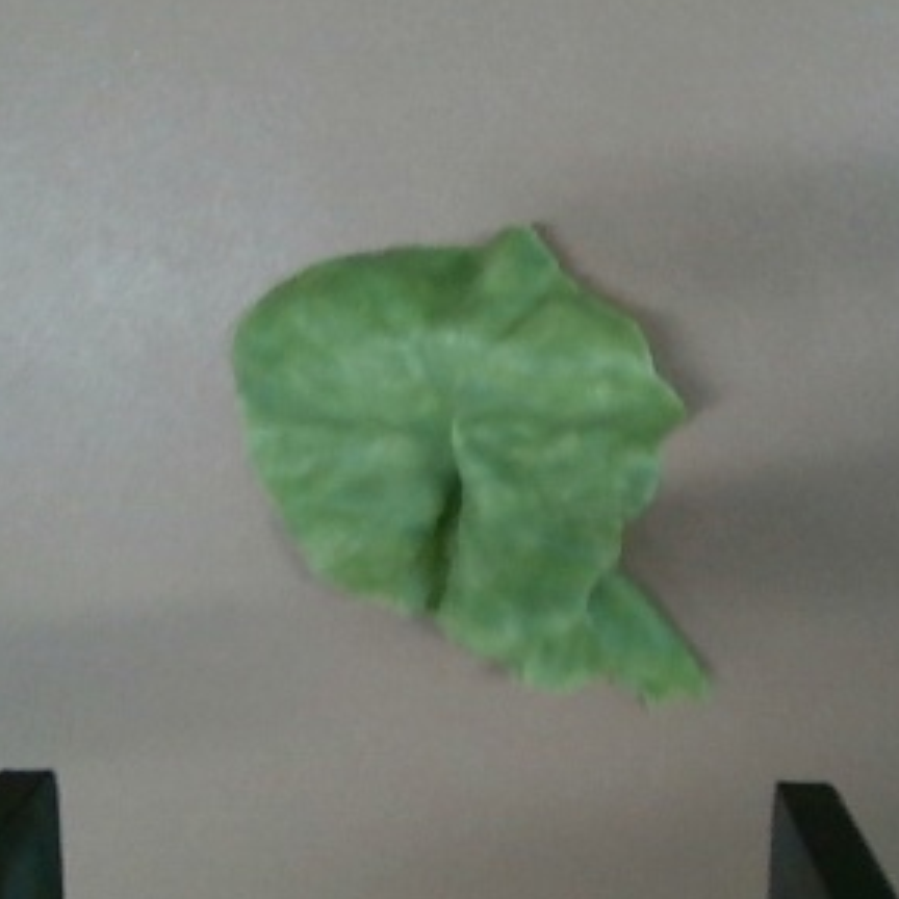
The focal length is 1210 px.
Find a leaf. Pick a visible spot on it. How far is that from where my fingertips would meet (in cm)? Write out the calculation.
Where the fingertips would meet: pixel (417, 839), depth: about 16.4 cm
Leaf: pixel (460, 416), depth: about 29.5 cm
Ahead = object depth - fingertip depth = 29.5 - 16.4 = 13.1 cm
Right of the fingertips: about 0.2 cm
Down from the fingertips: about -5.4 cm
Total distance = sqrt(ahead^2 + right^2 + down^2) = sqrt(13.1^2 + 0.2^2 + (-5.4)^2) = 14.2 cm
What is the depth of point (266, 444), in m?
0.307
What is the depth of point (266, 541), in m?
0.317
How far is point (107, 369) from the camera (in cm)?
31.1
